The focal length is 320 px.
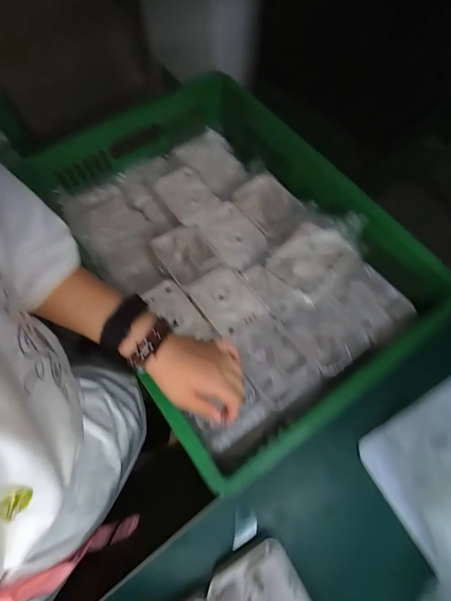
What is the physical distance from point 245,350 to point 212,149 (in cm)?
48.0

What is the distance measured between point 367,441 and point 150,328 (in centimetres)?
35.2

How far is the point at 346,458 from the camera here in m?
0.497

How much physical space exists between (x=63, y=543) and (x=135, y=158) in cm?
69.2

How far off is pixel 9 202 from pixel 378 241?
0.528 m

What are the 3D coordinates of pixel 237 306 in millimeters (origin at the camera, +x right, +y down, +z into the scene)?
(21, 10, 567)

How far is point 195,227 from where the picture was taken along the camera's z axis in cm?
62.9

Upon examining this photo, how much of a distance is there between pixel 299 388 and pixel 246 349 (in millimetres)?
104

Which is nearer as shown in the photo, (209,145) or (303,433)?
(303,433)

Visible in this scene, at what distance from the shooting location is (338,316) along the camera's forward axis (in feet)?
1.881

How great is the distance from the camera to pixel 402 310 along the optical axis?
552 millimetres

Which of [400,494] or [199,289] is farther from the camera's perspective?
[199,289]

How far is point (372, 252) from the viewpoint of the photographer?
1.845 ft

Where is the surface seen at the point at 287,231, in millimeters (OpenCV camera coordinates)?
(110, -123, 572)

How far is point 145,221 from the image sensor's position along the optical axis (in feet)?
2.226

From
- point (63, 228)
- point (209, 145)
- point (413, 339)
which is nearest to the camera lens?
point (63, 228)

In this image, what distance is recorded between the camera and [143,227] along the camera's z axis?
66.2 cm

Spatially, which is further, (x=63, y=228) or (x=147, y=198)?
(x=147, y=198)

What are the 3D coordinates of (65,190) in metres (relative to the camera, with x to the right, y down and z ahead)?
(-0.327, -0.227, 0.658)

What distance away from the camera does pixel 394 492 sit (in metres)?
0.423

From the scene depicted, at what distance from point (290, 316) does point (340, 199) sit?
0.231 meters

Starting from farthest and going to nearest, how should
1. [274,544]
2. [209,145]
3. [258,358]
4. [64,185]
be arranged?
[209,145], [64,185], [258,358], [274,544]

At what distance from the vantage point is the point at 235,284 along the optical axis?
586 millimetres
